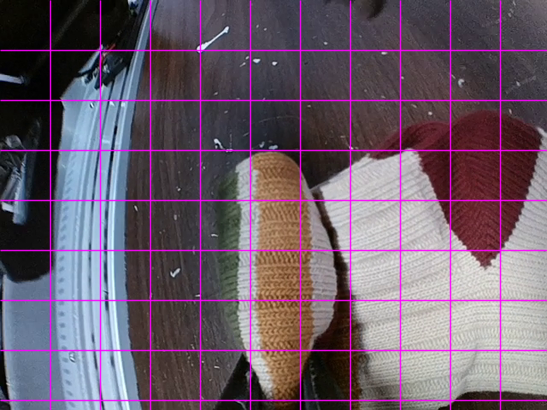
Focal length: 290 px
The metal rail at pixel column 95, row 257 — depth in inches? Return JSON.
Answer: {"answer_in": 7.8}
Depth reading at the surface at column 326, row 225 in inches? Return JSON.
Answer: {"answer_in": 3.7}
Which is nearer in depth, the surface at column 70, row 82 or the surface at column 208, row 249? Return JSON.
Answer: {"answer": "surface at column 70, row 82"}
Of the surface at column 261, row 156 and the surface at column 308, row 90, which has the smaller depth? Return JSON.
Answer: {"answer": "surface at column 261, row 156"}
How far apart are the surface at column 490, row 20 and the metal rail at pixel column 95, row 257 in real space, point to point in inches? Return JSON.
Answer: {"answer_in": 11.8}
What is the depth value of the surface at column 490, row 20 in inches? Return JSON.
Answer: {"answer_in": 3.7}
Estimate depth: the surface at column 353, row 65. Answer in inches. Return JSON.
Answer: {"answer_in": 5.0}
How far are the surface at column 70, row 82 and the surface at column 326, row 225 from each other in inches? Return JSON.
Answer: {"answer_in": 4.6}
